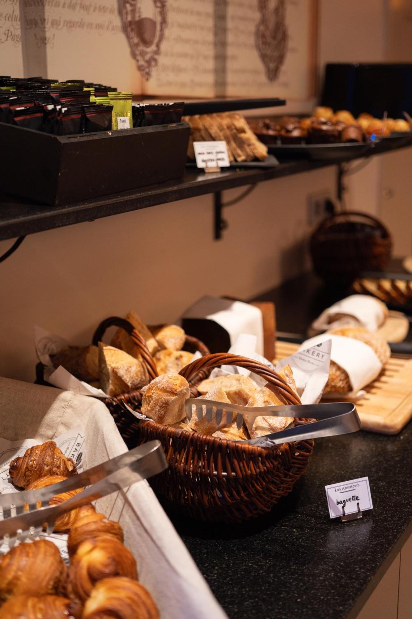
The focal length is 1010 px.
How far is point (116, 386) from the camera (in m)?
1.76
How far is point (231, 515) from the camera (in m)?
1.60
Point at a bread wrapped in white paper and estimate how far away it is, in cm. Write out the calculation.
Location: (352, 357)
Edge pixels: (299, 349), (389, 350)
Apparent size = sqrt((389 - 299)^2 + (350 - 349)^2) = 90 px
Real size ≈ 18.3 cm
Distance from the camera = focal length * real size / apparent size = 1010 * 18.3 / 90 = 205.4 cm
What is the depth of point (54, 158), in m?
1.50
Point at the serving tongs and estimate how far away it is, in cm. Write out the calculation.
Location: (311, 429)
Edge pixels: (186, 412), (359, 423)
Apparent size = sqrt((359 - 186)^2 + (423 - 412)^2) = 173 px
Real size ≈ 26.7 cm
Distance from the camera = focal length * real size / apparent size = 1010 * 26.7 / 173 = 155.9 cm
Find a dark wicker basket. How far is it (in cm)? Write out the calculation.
Location: (217, 458)
Edge pixels: (117, 423), (295, 481)
Apparent size = sqrt((295 - 117)^2 + (481 - 423)^2) = 187 px
Real size ≈ 29.3 cm
Distance from the camera = focal length * real size / apparent size = 1010 * 29.3 / 187 = 158.3 cm
